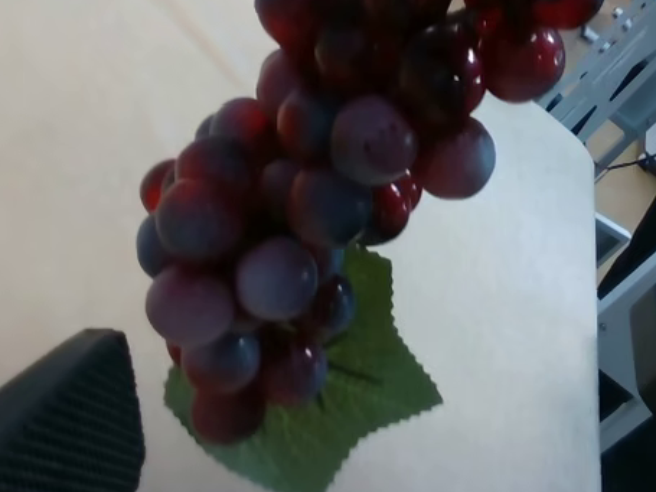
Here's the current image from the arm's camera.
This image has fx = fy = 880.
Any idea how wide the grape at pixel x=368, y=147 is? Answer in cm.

About 1.7 cm.

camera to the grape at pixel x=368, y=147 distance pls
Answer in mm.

About 165 mm.

